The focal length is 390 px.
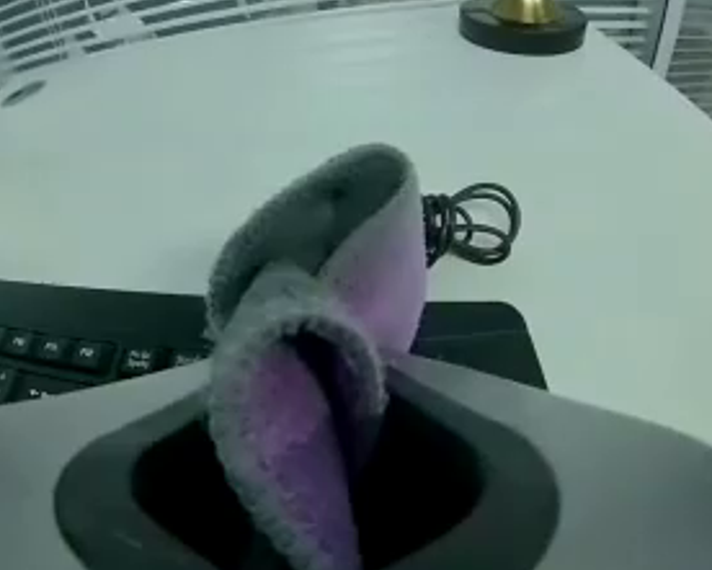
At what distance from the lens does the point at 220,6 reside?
38.9 centimetres

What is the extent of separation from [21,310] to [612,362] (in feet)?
0.83

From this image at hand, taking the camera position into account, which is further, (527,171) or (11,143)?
(11,143)

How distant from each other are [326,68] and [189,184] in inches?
6.93

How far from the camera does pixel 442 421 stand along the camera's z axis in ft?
0.27

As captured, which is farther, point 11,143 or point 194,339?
point 11,143

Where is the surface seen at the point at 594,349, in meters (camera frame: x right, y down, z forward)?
(0.095, 0.030, 0.152)

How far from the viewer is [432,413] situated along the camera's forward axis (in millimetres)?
84

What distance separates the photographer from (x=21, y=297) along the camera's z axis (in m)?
0.15

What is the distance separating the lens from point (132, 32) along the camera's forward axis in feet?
1.33

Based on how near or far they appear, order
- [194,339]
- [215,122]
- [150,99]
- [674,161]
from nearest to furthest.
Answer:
[194,339] → [674,161] → [215,122] → [150,99]

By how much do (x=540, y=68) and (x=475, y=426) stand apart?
0.32 meters

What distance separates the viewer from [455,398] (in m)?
0.09

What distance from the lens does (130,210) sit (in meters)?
0.22

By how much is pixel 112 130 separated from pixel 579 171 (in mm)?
364

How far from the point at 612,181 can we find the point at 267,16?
43.4 cm

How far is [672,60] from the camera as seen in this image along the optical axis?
17.86 inches

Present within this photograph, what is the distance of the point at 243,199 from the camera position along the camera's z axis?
0.22 meters

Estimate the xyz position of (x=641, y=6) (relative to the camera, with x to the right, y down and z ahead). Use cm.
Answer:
(43.3, -36.1, 40.6)

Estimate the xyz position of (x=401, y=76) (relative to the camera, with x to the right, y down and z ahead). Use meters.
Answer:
(0.042, -0.172, 0.294)

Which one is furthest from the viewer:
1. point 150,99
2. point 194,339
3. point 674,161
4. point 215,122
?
point 150,99

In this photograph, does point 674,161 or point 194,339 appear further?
point 674,161

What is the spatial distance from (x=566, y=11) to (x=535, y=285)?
316 millimetres
